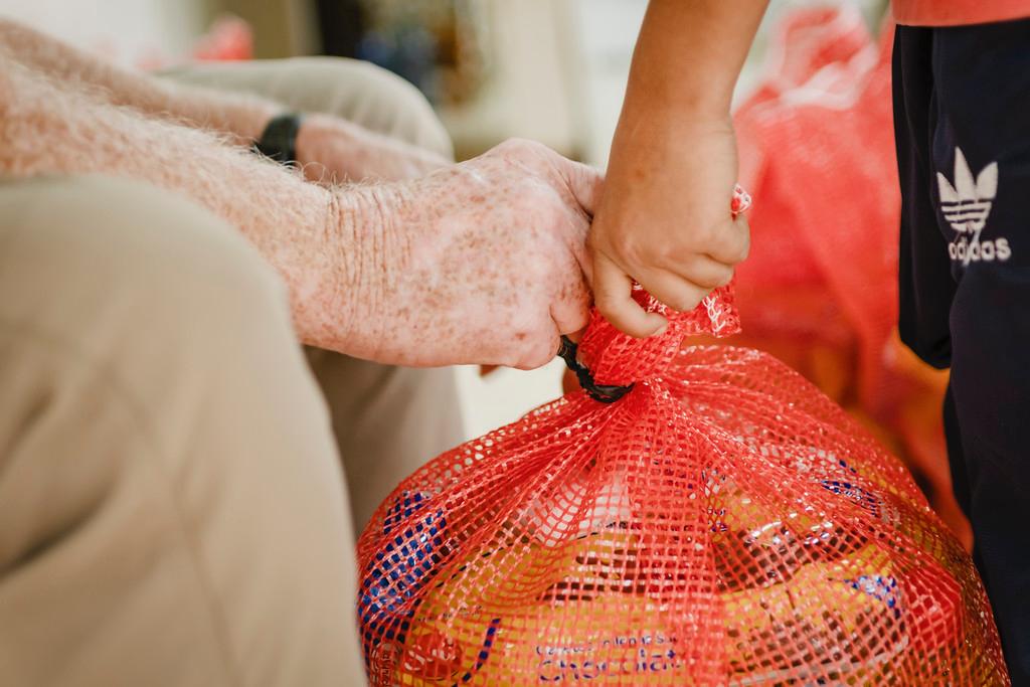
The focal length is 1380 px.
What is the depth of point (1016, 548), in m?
0.664
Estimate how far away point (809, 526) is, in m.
0.681
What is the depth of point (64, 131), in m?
0.640
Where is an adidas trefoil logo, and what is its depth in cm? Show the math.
Position in the image: (972, 212)
Endpoints: (960, 148), (979, 261)
Span in pixels = sqrt((979 - 960)**2 + (261 - 148)**2) = 115 px
Physical span ~ 5.3 cm
Distance from the camera = focal length * physical span / span in pixels = 1380 * 5.3 / 115 = 63.6 cm
